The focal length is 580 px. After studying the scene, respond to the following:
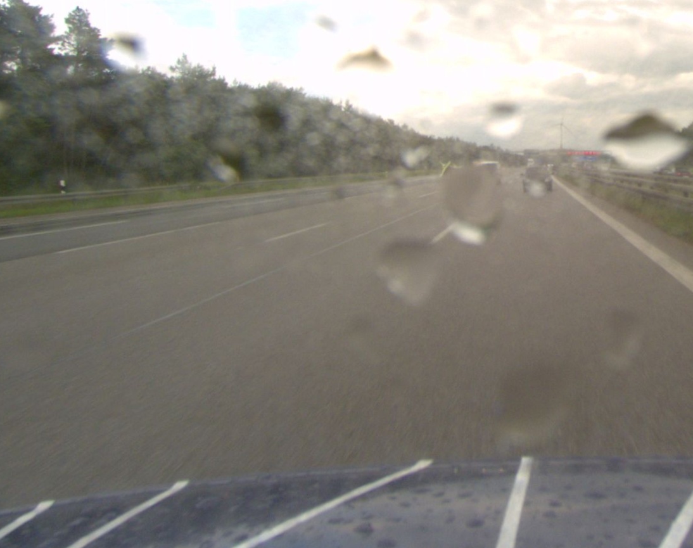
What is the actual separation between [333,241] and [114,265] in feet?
13.2

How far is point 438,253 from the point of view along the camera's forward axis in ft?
36.4

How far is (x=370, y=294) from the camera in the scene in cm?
795

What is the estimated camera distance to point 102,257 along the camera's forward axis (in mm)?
13706

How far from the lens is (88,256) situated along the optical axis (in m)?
14.0

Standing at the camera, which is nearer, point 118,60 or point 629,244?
point 629,244

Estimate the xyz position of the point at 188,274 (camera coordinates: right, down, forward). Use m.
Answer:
(-2.33, -0.07, 10.73)

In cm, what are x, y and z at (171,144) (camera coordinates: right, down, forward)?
(-1362, -1109, 5385)

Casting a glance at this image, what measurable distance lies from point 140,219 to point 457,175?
2948 cm

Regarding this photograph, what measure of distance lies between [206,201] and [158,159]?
28.1 meters

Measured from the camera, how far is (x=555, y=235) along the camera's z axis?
40.3ft

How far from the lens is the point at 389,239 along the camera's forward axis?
44.2 ft

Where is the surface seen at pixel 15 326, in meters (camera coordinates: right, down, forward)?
(-3.43, 0.47, 8.10)

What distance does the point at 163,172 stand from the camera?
59062 millimetres

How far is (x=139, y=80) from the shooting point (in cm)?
5149

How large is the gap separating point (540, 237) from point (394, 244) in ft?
10.4

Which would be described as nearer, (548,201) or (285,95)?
(548,201)

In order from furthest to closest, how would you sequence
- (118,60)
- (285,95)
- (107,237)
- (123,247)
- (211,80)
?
(285,95), (211,80), (118,60), (107,237), (123,247)

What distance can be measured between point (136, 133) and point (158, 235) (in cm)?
4217

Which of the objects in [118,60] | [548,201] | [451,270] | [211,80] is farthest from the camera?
[211,80]

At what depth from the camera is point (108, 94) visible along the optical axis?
52.3 m

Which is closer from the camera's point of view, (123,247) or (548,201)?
(123,247)

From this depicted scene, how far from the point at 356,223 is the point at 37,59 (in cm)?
3924
